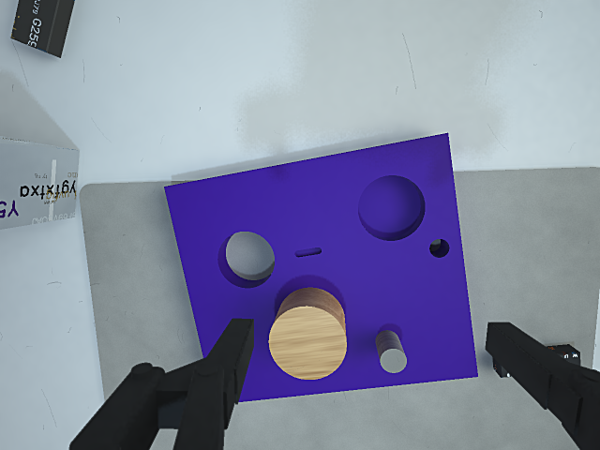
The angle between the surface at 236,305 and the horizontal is 0 degrees.
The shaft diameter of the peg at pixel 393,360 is 17 mm.
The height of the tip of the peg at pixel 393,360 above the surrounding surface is 27 mm.
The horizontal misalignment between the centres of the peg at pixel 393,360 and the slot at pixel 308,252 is 88 mm.
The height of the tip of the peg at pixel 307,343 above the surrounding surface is 37 mm.
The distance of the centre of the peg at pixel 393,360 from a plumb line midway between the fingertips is 76 mm.
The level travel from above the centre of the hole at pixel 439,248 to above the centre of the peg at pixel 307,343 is 106 mm.
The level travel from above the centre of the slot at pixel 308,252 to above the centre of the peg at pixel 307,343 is 52 mm.
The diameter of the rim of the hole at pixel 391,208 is 46 mm.
